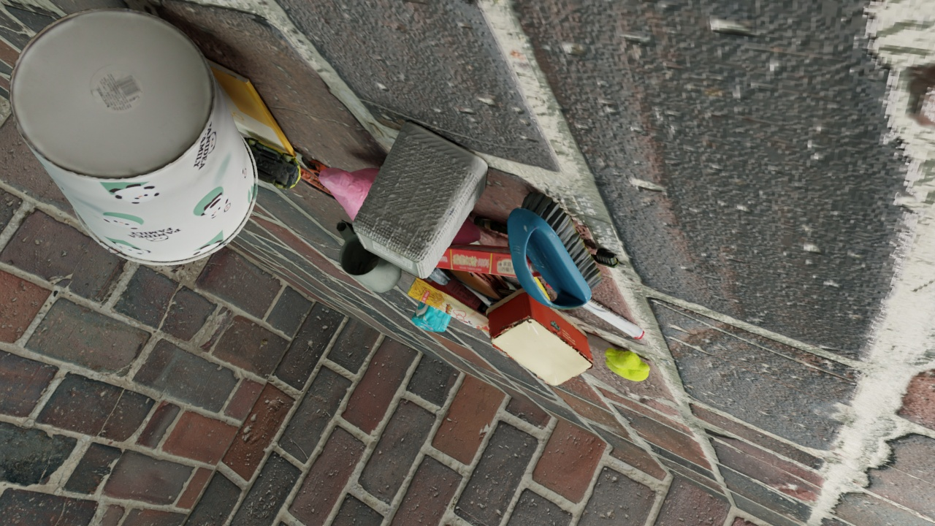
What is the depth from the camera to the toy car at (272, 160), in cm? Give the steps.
Edge pixels: (246, 142), (300, 167)
Actual size parallel to the image plane ≈ 8.3 cm
Size in pixels = √((300 − 246)² + (167 − 142)²) = 60 px
Focal length ≈ 670 px
Depth = focal length × actual size ÷ size in pixels = 670 × 8.3 ÷ 60 = 92.7 cm
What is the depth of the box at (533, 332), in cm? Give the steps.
Edge pixels: (493, 306), (584, 372)
Actual size parallel to the image plane ≈ 16.9 cm
Size in pixels = √((584 − 493)² + (372 − 306)²) = 112 px
Depth = focal length × actual size ÷ size in pixels = 670 × 16.9 ÷ 112 = 101.1 cm
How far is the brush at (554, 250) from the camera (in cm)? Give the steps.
Edge pixels: (523, 198), (584, 305)
Actual size parallel to the image plane ≈ 12.1 cm
Size in pixels = √((584 − 523)² + (305 − 198)²) = 123 px
Depth = focal length × actual size ÷ size in pixels = 670 × 12.1 ÷ 123 = 65.9 cm
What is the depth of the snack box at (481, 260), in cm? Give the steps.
Edge pixels: (437, 263), (514, 270)
Actual size parallel to the image plane ≈ 8.8 cm
Size in pixels = √((514 − 437)² + (270 − 263)²) = 77 px
Depth = focal length × actual size ÷ size in pixels = 670 × 8.8 ÷ 77 = 76.6 cm
